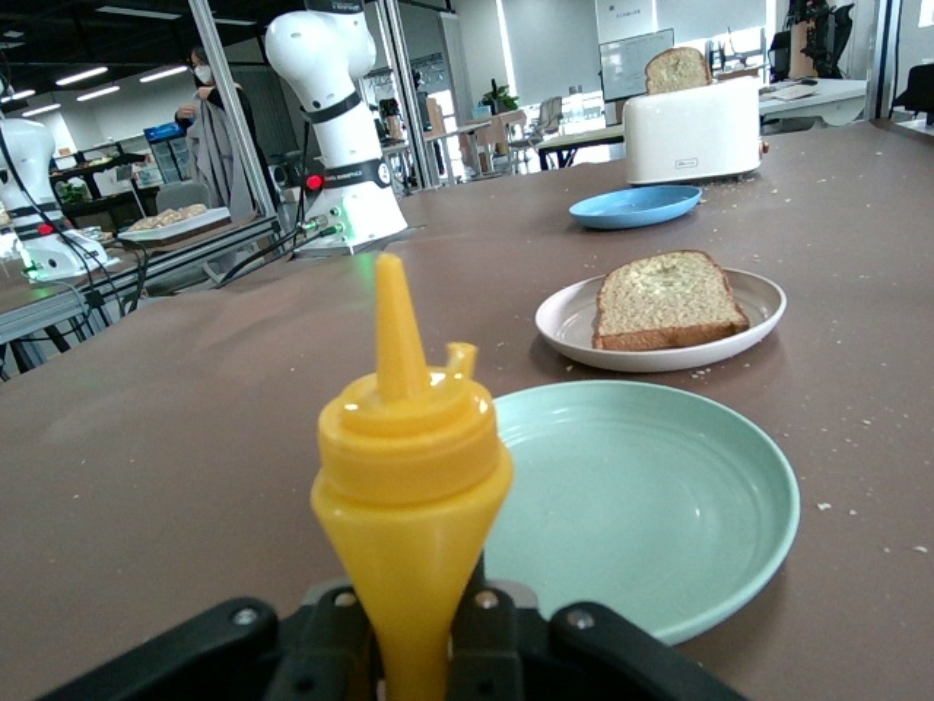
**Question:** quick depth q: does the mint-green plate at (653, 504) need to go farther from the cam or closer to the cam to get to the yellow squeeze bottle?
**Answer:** closer

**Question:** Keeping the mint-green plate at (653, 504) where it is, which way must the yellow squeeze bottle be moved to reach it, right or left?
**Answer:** right

